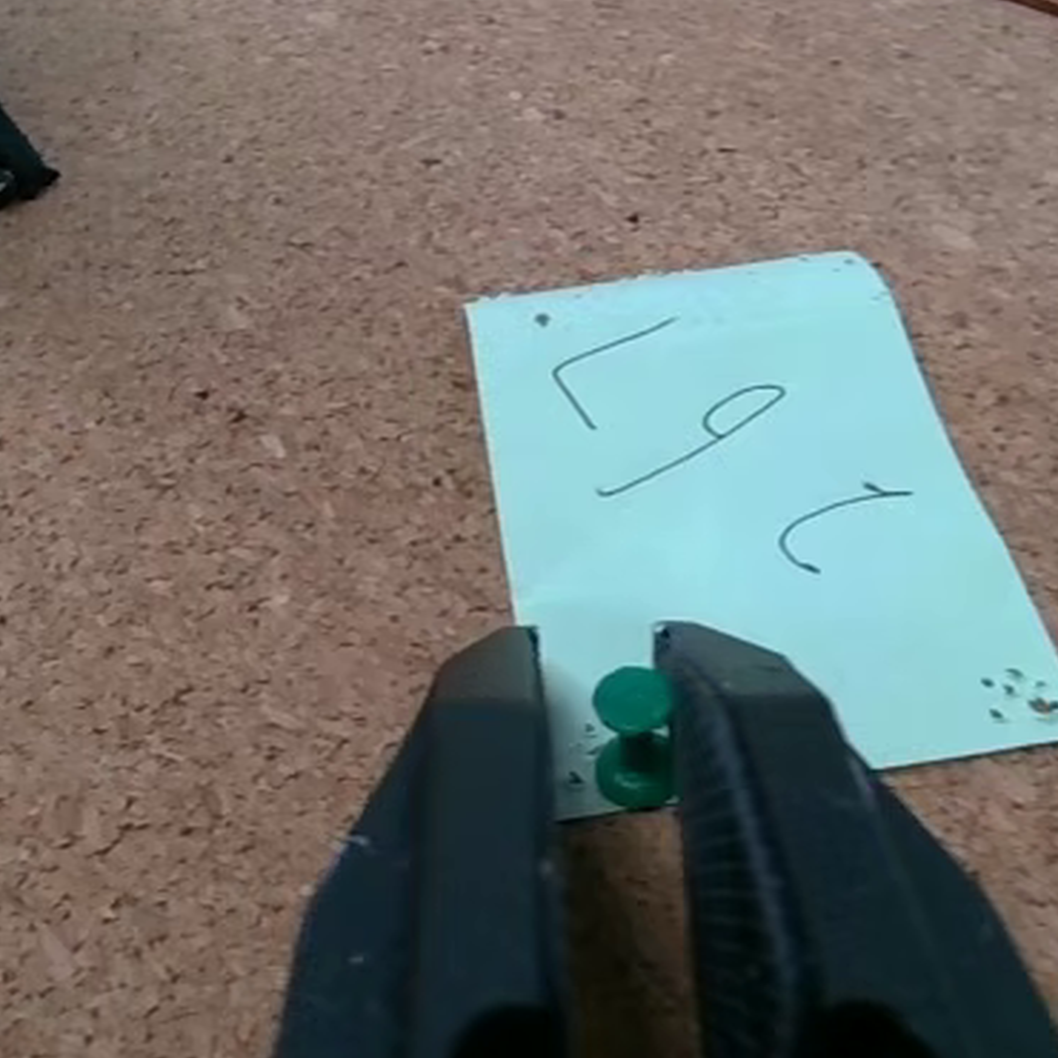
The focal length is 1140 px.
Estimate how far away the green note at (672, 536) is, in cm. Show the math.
Real span ≈ 5.1 cm
Opposite edges: (503, 563), (975, 488)
Apparent span = √((975 - 503)² + (563 - 488)²) = 478 px
Depth = focal length · real span / apparent span = 1140 · 5.1 / 478 = 12.2 cm
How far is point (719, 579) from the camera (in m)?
0.12
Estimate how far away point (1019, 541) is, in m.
0.12
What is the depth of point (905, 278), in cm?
14.5
